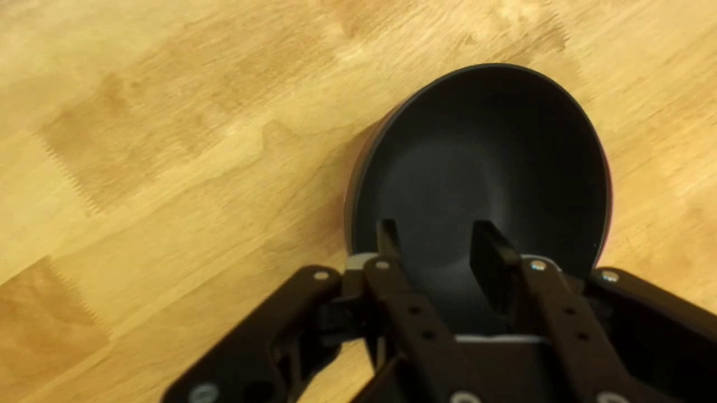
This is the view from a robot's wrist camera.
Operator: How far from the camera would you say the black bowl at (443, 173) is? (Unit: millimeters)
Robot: 280 mm.
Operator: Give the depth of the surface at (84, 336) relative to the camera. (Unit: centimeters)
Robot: 30.1 cm.
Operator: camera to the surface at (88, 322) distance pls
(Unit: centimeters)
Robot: 30.0 cm.
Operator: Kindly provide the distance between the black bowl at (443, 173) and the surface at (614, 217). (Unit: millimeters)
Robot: 154 mm.
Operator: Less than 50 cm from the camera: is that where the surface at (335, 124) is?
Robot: Yes.
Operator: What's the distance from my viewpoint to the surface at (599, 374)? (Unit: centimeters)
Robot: 7.4 cm.
